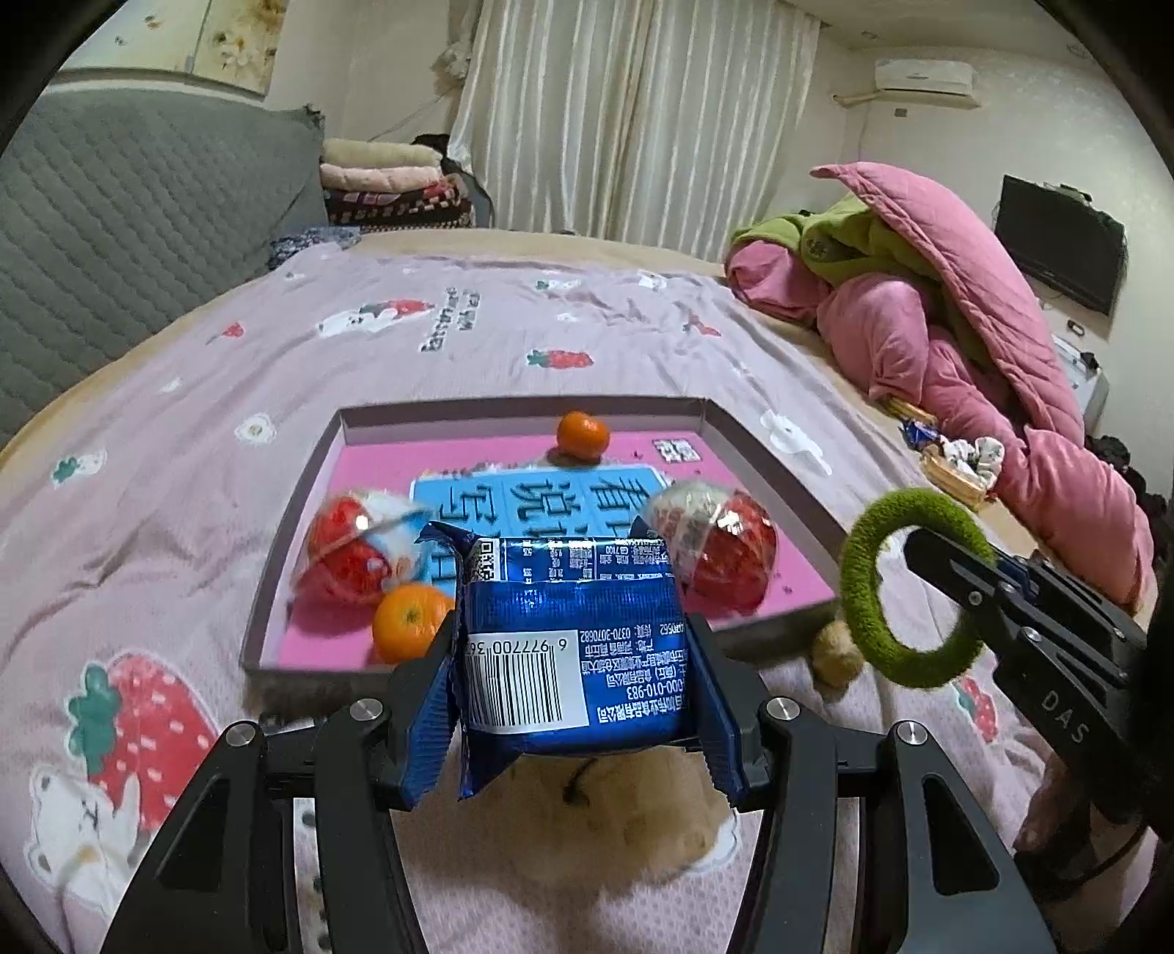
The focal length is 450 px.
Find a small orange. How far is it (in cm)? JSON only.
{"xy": [585, 435], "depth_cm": 30.5}
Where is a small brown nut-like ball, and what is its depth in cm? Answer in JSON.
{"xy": [837, 660], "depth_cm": 17.9}
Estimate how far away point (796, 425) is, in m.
0.43
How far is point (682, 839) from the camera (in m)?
0.12
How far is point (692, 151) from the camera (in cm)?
209.6
